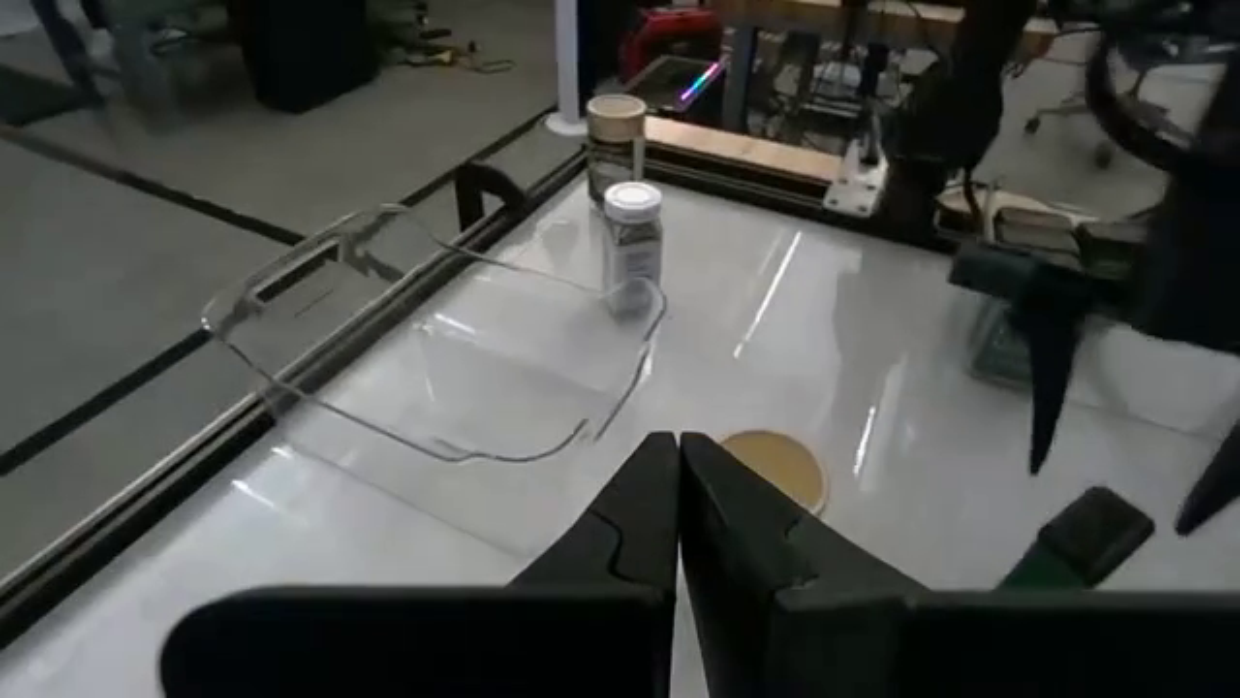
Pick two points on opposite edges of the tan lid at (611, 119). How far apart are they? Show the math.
True span ≈ 5.6 cm
Endpoints: (588, 119), (644, 119)
Apparent span = 644 − 588 = 56 px
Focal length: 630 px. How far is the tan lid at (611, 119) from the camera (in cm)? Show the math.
Depth = focal length × true span / apparent span = 630 × 5.6 / 56 = 63.0 cm
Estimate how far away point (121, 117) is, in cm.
312.1
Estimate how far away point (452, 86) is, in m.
3.531
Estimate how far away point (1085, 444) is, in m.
0.451
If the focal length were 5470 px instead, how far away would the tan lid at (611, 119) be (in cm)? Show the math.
Depth = focal length × true span / apparent span = 5470 × 5.6 / 56 = 547.0 cm
